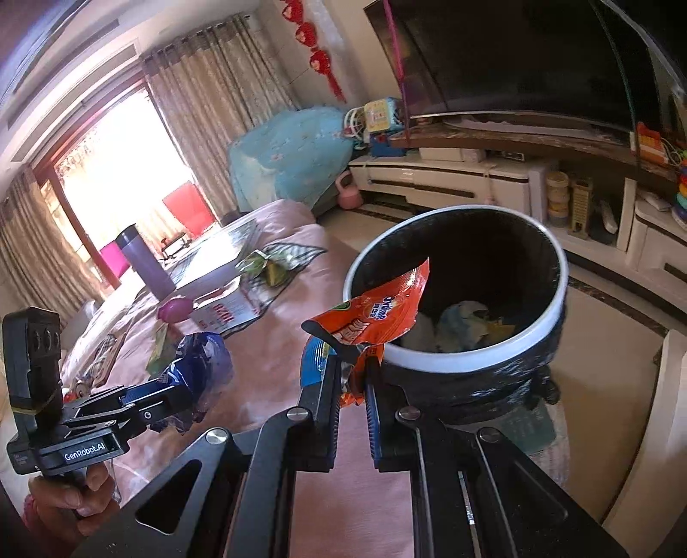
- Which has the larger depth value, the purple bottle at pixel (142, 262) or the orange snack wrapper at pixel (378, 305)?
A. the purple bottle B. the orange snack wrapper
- A
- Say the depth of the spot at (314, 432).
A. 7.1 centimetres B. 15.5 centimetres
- A
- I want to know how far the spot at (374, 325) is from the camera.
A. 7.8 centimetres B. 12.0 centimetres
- B
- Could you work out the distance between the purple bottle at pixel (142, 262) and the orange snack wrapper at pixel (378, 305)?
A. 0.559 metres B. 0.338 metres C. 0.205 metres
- A
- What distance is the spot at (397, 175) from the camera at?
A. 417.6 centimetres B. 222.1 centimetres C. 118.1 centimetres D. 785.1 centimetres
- C
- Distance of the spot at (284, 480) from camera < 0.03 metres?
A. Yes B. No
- B
